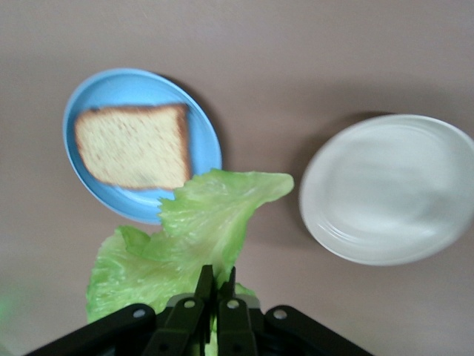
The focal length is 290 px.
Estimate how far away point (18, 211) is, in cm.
45.4
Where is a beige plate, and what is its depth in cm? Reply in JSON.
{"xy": [389, 189], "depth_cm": 35.0}
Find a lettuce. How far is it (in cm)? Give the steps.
Location: (194, 236)
Edge pixels: (87, 311), (290, 176)
Size in the image = sqrt((290 - 87)**2 + (311 - 176)**2) = 244 px
True size ~ 15.1 cm
Distance = focal length * true size / size in the image = 290 * 15.1 / 244 = 17.9 cm
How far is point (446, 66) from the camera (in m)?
0.287
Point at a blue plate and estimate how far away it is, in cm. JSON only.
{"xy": [111, 89], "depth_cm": 32.8}
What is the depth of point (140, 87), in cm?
32.2
